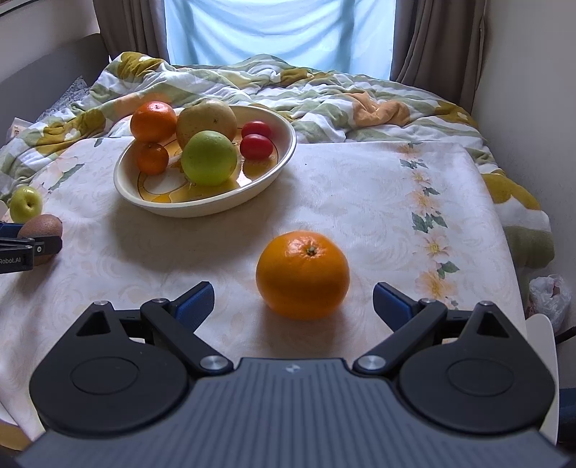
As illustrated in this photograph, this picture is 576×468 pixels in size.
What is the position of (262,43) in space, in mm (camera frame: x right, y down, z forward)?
(-156, -984, 1249)

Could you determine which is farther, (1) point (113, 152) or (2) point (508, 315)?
(1) point (113, 152)

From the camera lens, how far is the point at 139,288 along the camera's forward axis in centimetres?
18.3

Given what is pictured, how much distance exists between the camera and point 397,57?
1.07 metres

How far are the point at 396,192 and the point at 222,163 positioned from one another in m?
0.17

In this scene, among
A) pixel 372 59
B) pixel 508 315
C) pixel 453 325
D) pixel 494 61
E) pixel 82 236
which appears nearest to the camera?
pixel 453 325

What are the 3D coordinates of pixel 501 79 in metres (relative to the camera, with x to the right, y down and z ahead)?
(0.835, -0.567, 0.703)

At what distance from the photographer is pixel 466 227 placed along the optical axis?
0.723 feet

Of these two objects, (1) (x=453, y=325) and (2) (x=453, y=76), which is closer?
(1) (x=453, y=325)

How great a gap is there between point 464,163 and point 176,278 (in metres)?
0.34

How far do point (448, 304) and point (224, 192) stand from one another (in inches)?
8.54

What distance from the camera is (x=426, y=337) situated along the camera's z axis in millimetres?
67

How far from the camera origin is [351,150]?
0.32 meters

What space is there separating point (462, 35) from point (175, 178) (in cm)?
136.4

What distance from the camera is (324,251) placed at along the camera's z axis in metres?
0.15

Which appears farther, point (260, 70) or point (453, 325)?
point (260, 70)

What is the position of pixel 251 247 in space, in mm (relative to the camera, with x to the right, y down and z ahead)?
(-32, 21, 212)

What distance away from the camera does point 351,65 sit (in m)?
1.27

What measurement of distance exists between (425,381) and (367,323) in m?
0.13

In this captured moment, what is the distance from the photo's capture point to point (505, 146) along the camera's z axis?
2.411 feet

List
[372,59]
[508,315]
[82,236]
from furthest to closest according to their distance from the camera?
1. [372,59]
2. [82,236]
3. [508,315]

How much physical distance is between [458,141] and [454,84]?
2.152ft

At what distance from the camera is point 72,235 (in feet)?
0.71
